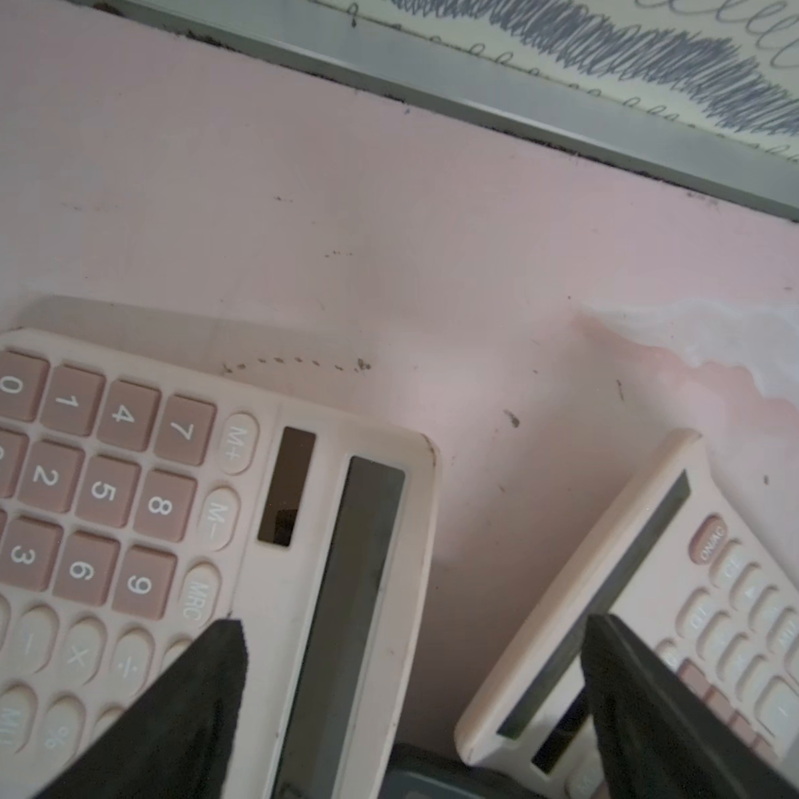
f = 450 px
(1) what's the forward distance to the calculator at [158, 527] from the fingertips along the approach axis
Solution: About 4.0 centimeters
(2) Give the horizontal offset in the image from the fingertips to the calculator at [158, 527].
Solution: 7.6 centimeters left
